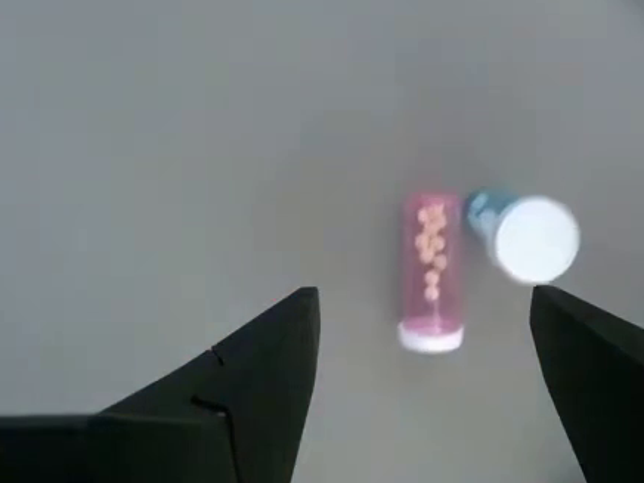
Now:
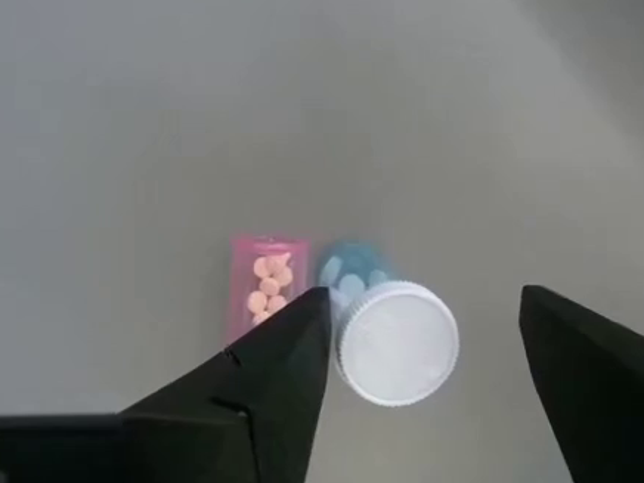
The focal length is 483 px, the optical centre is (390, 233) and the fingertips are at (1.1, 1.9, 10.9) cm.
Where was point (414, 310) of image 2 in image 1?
[544, 211]
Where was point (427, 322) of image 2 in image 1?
[555, 219]
